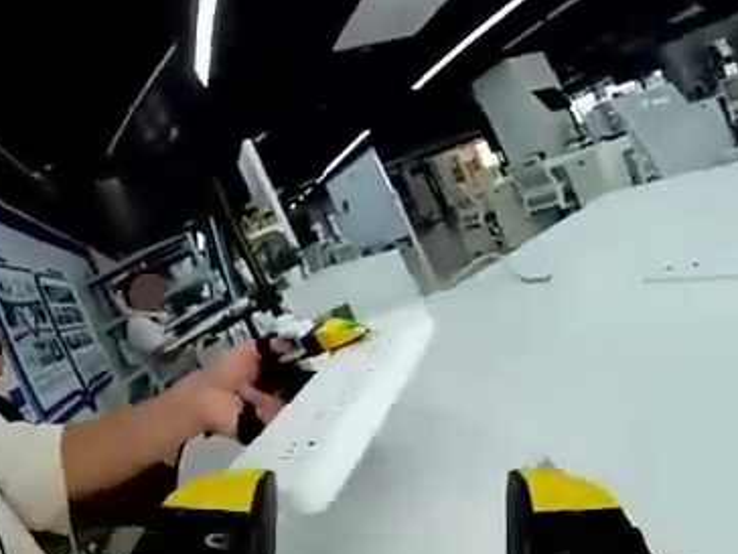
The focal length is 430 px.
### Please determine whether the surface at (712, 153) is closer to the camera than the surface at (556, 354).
no

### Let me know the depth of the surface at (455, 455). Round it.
about 0.31 metres

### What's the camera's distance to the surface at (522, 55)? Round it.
about 5.72 metres

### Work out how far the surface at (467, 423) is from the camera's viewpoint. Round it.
about 0.35 metres

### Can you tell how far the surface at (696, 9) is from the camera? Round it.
about 3.74 metres

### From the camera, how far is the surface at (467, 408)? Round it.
about 0.37 metres

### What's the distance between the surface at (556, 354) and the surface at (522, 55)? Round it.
about 6.76 metres

